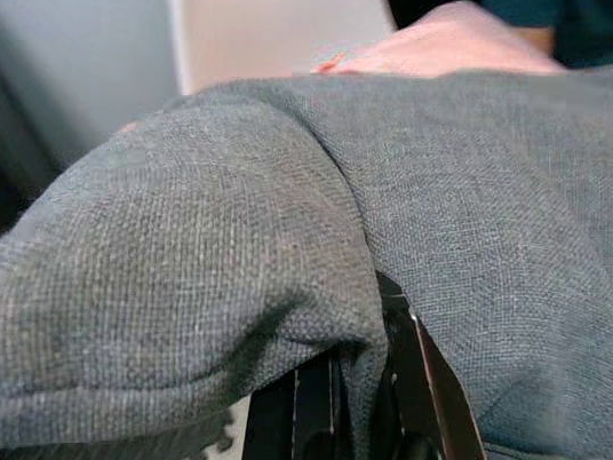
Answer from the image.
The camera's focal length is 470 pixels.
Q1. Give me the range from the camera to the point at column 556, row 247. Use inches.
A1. Approximately 4.1 in.

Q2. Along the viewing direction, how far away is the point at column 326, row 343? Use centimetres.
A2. About 7.1 cm.

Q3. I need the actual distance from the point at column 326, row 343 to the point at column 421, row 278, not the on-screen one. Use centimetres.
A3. About 3.9 cm, straight-line.

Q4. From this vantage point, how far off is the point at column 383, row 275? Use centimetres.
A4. 9.5 cm from the camera.

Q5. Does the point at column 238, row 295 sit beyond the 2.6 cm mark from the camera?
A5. yes

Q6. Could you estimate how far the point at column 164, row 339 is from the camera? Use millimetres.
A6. Around 63 mm.

